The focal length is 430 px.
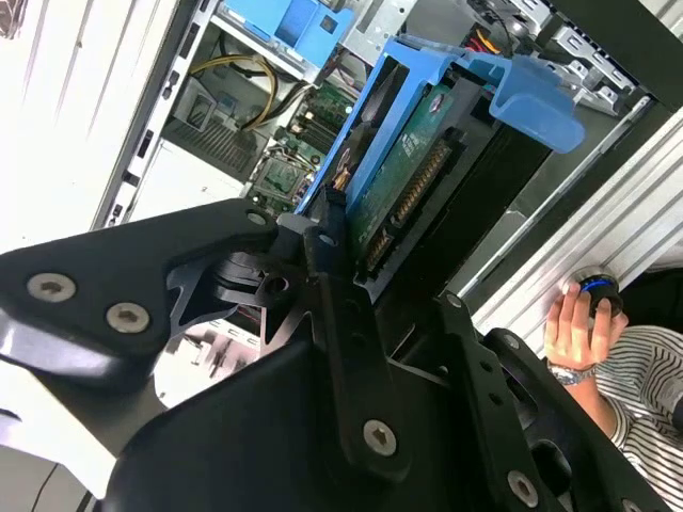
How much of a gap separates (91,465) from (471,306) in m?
0.40

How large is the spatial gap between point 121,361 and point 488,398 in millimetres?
66

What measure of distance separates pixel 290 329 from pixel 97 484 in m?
0.05

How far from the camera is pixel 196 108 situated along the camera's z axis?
348 mm

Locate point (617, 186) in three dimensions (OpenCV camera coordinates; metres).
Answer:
(0.362, -0.089, 0.546)

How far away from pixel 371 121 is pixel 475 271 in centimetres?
28.1

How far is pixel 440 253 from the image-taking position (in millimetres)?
120

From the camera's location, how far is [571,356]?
61.0 cm

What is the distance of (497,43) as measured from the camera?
0.46 metres

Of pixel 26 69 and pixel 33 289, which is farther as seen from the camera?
pixel 26 69

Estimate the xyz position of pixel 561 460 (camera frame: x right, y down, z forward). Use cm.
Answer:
(4.9, 4.6, 9.3)

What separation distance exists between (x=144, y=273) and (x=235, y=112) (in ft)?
1.50

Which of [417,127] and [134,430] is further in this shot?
[417,127]

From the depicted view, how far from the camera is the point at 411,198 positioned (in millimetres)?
115

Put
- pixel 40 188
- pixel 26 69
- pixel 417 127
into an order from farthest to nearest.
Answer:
pixel 40 188
pixel 26 69
pixel 417 127

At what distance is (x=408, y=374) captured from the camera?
0.09 m

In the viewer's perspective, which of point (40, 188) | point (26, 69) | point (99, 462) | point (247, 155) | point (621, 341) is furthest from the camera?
point (621, 341)

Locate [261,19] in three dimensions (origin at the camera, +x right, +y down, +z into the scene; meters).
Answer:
(-0.056, -0.169, 0.303)

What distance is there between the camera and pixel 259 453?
2.40 inches

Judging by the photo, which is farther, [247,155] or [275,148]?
[275,148]

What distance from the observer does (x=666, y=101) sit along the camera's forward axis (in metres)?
0.33

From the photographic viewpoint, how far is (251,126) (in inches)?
18.67

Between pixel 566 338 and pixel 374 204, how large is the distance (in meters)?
0.58
